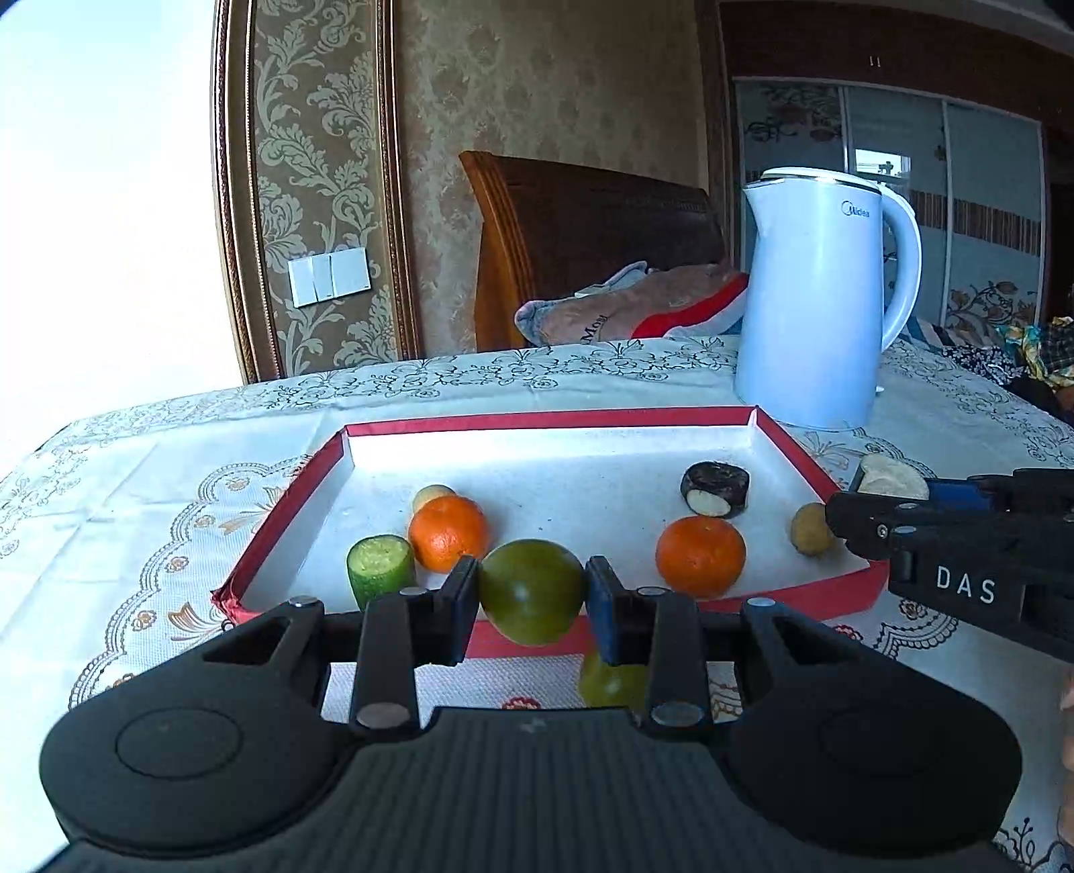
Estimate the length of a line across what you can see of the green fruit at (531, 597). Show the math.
Actual size ≈ 3.2 cm
Edge pixels: (531, 538), (531, 646)
Size in pixels = 646 - 538 = 108 px
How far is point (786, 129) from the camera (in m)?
2.688
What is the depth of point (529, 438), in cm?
36.2
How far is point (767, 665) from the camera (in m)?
0.070
